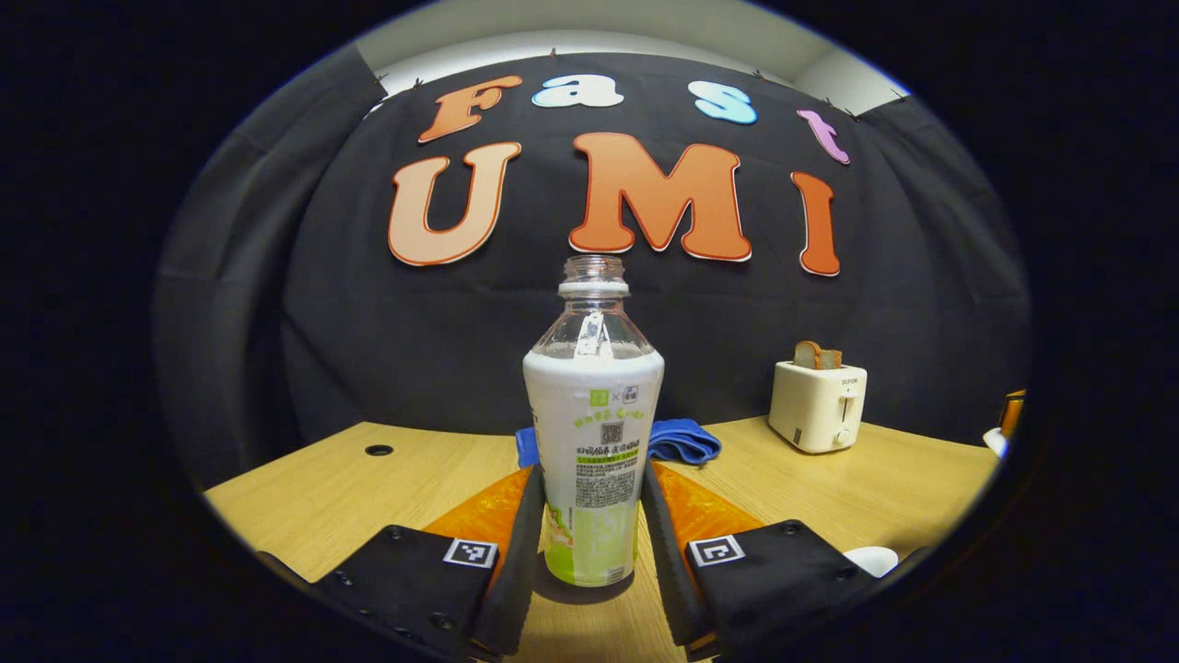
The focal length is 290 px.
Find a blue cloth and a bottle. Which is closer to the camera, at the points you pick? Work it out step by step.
Blue cloth: at (685, 443), depth ≈ 41.0 cm
Bottle: at (591, 362), depth ≈ 9.3 cm
Comparison: 9.3 < 41.0
Closer to the camera: bottle
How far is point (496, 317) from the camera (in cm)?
49.6
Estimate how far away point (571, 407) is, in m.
0.095
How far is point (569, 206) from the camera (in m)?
0.482
